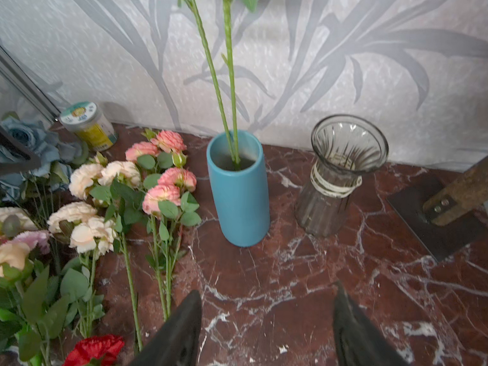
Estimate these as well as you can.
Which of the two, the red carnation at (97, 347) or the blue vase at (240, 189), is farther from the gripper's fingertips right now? the red carnation
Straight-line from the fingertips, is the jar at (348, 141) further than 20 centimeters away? yep
